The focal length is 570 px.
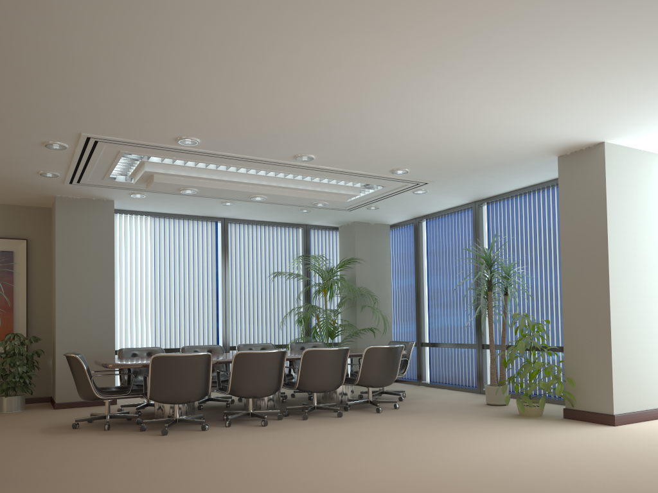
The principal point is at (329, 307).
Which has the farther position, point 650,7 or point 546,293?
point 546,293

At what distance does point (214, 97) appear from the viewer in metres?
4.75

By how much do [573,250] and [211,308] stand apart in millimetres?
6005

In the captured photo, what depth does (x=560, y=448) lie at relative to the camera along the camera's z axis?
499 centimetres

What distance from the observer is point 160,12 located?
345cm

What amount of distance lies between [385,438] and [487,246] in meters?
4.53

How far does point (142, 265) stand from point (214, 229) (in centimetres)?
141

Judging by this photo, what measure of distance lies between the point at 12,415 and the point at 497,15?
288 inches

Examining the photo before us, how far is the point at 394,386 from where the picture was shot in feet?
33.2

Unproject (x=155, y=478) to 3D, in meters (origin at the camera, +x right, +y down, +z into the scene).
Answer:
(-1.29, 1.28, 4.22)

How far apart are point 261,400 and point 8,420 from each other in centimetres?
317

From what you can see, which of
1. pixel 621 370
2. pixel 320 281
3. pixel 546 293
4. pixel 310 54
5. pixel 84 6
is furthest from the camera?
pixel 320 281

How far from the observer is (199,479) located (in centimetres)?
418

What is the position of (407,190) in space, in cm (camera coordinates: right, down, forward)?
(113, -167, 812)

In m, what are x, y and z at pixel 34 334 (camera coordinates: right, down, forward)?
(-4.53, 0.42, 8.71)

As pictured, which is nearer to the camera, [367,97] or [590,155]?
[367,97]

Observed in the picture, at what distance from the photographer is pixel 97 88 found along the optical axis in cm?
452

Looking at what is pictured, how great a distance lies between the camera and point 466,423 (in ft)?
20.7

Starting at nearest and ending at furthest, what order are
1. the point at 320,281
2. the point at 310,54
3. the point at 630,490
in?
the point at 630,490, the point at 310,54, the point at 320,281

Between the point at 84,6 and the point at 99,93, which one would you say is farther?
the point at 99,93

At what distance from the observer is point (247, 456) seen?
16.0ft

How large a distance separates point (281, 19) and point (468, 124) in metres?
2.55

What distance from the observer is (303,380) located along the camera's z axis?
6721mm
